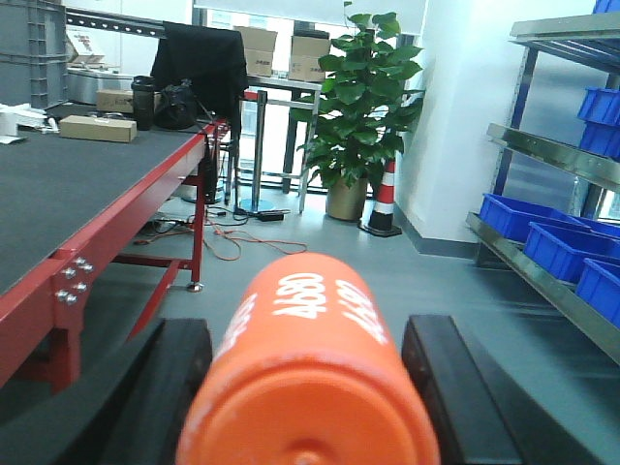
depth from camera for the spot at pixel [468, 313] 228.9 centimetres
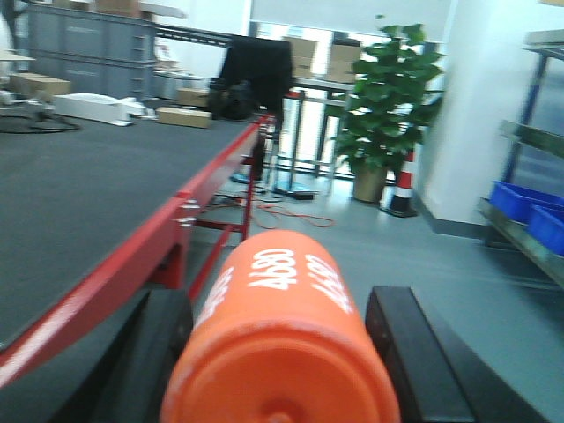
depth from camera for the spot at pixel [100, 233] 84.9 centimetres
